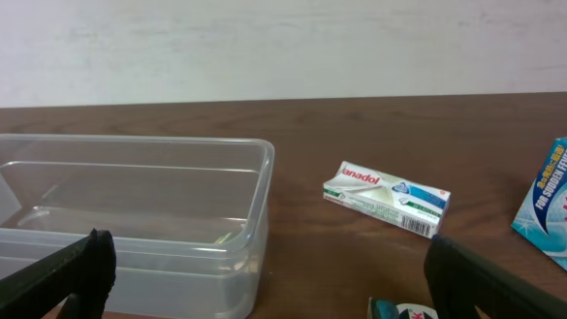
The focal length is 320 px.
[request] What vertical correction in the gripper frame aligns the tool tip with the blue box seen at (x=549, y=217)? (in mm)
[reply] For the arm to point straight at the blue box seen at (x=549, y=217), its up/down shift in the end effector's frame is 101mm down.
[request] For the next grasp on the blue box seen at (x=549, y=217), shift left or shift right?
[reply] It's right for the blue box seen at (x=549, y=217).
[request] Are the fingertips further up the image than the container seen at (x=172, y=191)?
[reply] No.
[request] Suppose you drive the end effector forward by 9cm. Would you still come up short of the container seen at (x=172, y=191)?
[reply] Yes
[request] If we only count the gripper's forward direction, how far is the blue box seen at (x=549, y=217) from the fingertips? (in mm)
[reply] Approx. 151mm.
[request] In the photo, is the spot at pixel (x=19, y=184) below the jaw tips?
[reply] No.
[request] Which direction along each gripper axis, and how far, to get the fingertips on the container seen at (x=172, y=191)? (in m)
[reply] Go 0.106m to the left, 0.116m down and 0.213m forward.
